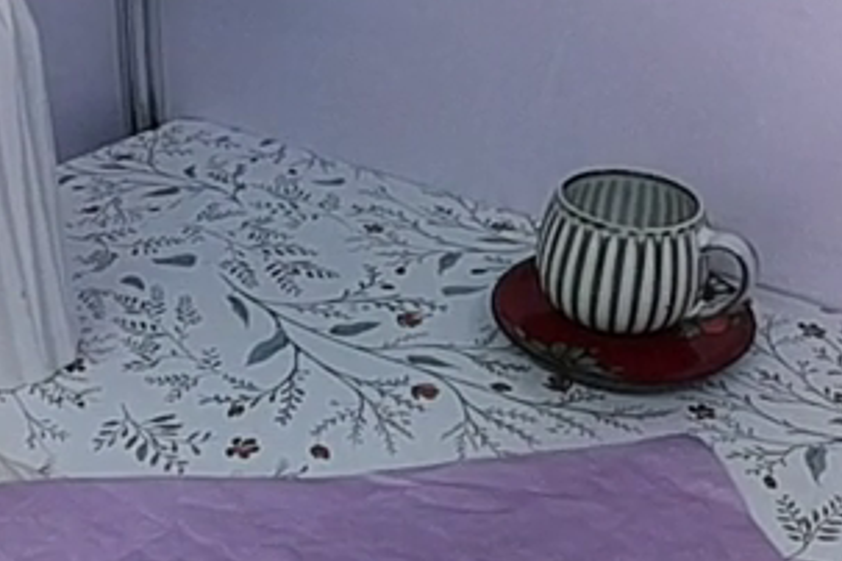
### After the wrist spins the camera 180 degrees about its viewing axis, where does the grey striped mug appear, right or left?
left

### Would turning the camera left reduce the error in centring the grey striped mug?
no

